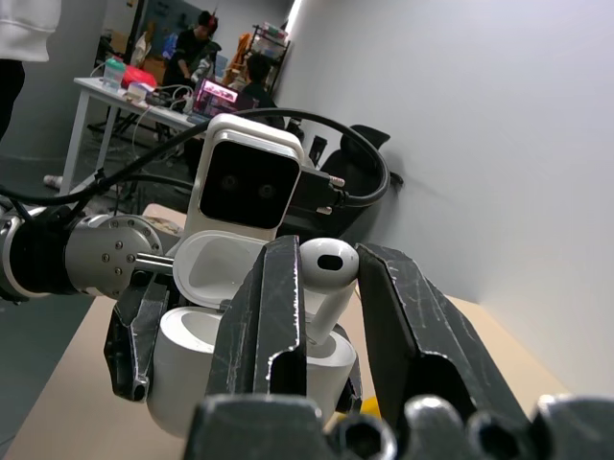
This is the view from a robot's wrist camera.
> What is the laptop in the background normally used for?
Computing tasks.
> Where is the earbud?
The white earbud is between the two black gripper fingers.
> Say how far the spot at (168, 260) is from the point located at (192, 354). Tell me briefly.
Close to 6.8 centimeters.
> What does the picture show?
A black gripper holds a white earbud by an open white case on a table, with another robot arm alongside and people working in the background.
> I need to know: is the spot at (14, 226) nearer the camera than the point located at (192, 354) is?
No.
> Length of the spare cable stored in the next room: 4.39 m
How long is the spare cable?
The spare cable is 4.39 m long.
